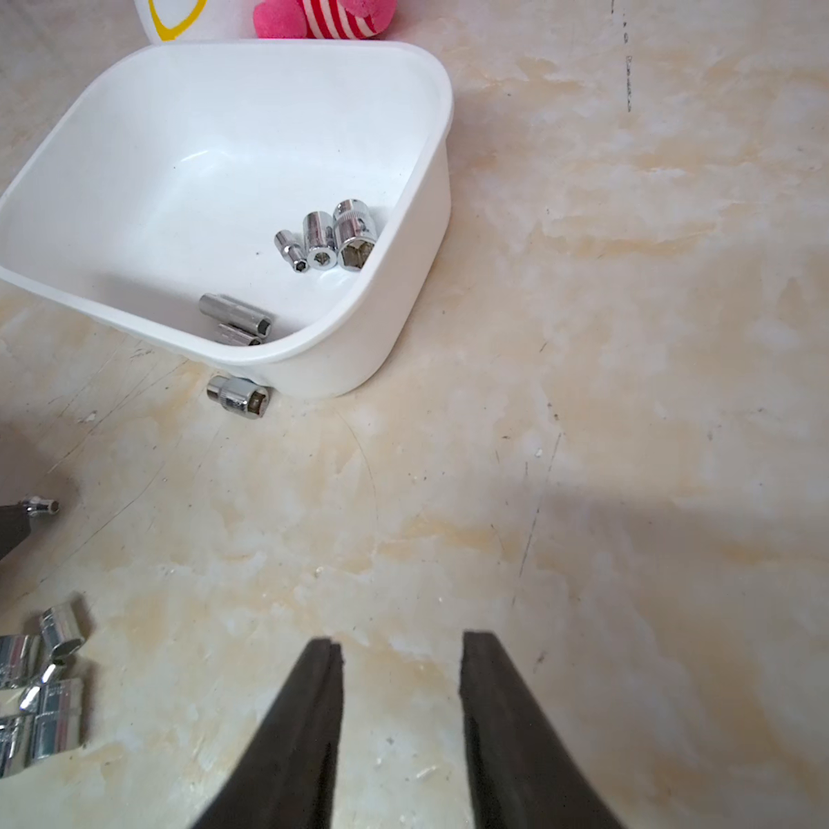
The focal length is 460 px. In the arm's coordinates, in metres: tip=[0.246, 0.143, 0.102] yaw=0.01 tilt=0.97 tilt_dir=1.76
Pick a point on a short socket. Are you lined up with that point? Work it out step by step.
Short socket: pixel (319, 229)
Going straight down, the gripper lands at: (459, 672)
Offset right in the picture ~ -0.062 m
Offset up in the picture ~ 0.205 m
Picture right, in the arm's axes = (cos(yaw), sin(yaw)) = (cos(0.01), sin(0.01)) = (1.000, 0.010)
Picture up, in the arm's axes = (-sin(yaw), cos(yaw)) = (-0.010, 1.000)
Move = offset right * picture right + offset up * picture up = -0.062 * (1.000, 0.010) + 0.205 * (-0.010, 1.000) = (-0.064, 0.204) m
Goal = tip + move = (0.246, 0.143) + (-0.064, 0.204) = (0.182, 0.347) m
Distance to move = sqrt((-0.064)**2 + 0.204**2) = 0.214 m
Lined up (within 0.02 m)? 0.214 >= 0.02, so no
